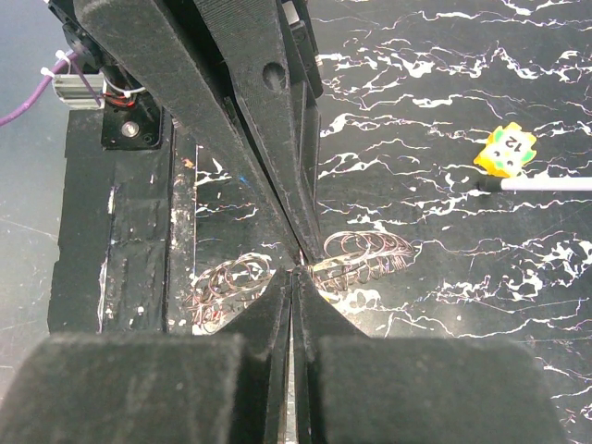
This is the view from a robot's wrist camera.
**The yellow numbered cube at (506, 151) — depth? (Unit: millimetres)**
434 mm.

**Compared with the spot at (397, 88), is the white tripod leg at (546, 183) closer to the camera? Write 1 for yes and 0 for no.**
1

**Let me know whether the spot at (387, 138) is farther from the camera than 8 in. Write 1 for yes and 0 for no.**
1

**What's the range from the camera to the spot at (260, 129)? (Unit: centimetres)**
12.7 cm.

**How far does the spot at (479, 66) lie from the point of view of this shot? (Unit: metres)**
0.487 m.

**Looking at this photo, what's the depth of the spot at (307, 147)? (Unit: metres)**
0.163 m.

